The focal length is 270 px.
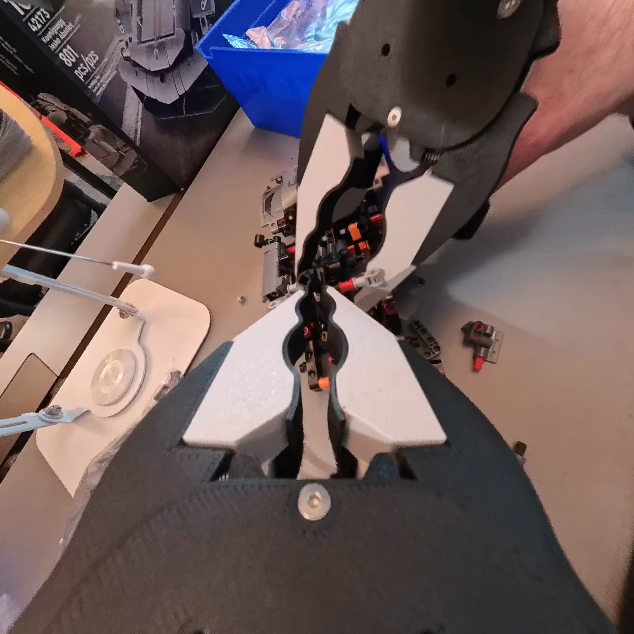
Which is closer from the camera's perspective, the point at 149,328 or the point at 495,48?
the point at 495,48

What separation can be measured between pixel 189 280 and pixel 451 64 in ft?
1.016

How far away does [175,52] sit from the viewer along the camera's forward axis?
334 millimetres

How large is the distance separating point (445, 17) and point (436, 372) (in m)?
0.122

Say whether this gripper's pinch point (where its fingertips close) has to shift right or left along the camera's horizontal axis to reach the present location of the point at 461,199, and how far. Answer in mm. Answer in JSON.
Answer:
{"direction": "right", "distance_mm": 62}

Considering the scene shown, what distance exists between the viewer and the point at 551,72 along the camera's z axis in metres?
0.111

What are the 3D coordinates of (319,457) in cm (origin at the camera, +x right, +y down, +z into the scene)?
(0.2, 10.8, 20.4)

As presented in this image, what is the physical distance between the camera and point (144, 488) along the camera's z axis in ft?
0.179

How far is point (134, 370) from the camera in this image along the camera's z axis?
0.289m

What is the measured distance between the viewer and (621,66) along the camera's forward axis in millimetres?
111

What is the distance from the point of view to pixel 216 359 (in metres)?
0.087

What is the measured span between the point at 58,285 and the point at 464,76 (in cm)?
29.7

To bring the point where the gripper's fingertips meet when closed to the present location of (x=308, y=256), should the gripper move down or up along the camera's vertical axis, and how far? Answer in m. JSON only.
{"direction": "up", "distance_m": 0.026}

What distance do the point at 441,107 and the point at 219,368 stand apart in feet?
0.414

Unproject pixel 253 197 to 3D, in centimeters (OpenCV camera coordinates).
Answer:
(-8.0, -15.1, 33.8)

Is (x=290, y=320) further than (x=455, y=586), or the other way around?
(x=290, y=320)

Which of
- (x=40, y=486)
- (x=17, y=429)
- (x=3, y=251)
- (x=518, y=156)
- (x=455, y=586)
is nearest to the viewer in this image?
(x=455, y=586)

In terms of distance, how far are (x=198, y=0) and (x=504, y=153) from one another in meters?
0.468

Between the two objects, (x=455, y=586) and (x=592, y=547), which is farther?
(x=592, y=547)

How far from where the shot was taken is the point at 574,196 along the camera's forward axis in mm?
206

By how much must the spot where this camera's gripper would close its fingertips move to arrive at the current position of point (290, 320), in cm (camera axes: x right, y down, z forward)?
(-1.1, 1.7, -4.7)

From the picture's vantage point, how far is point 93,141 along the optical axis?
328 millimetres

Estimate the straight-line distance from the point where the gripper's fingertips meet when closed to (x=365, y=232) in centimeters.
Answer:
9.5

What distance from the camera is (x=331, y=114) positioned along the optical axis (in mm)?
132

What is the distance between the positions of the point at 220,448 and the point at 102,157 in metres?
0.451

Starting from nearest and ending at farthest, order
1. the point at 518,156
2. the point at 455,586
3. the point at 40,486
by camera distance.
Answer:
the point at 455,586, the point at 518,156, the point at 40,486

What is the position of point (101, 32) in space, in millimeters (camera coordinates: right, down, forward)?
(-223, -295, 276)
